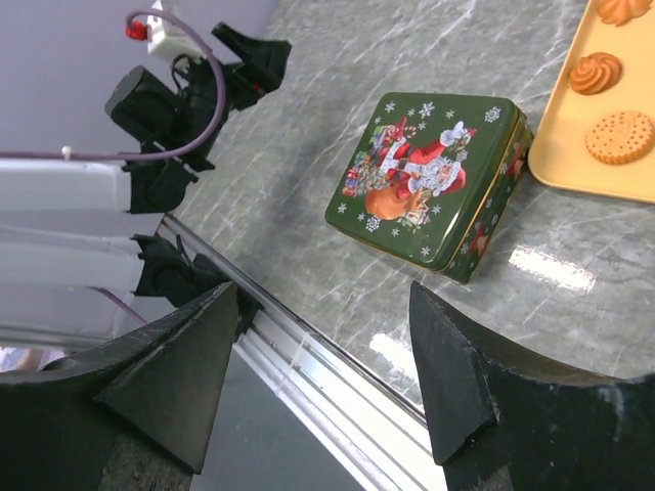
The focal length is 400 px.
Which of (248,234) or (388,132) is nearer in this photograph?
(388,132)

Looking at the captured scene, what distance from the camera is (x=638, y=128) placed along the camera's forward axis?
0.34 meters

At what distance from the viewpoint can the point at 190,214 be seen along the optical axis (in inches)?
30.89

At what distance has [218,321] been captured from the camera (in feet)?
0.42

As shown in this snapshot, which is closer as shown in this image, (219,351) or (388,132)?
(219,351)

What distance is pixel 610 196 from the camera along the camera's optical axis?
13.45 inches

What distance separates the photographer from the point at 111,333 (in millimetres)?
841

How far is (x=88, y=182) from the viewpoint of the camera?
1.437ft

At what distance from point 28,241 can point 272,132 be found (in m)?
0.39

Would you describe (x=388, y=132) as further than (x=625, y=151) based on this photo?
Yes

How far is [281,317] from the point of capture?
545 mm

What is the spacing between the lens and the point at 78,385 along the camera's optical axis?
6.1 centimetres

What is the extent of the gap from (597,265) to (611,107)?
147mm

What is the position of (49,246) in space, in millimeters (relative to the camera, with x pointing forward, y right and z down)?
(446, -321, 3)

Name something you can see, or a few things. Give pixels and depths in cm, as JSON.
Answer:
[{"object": "box", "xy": [430, 184], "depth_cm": 38.1}]

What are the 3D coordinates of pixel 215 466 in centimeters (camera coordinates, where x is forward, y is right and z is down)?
(53.8, -16.2, 30.2)

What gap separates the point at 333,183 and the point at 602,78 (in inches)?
12.78

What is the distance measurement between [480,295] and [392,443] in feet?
0.56
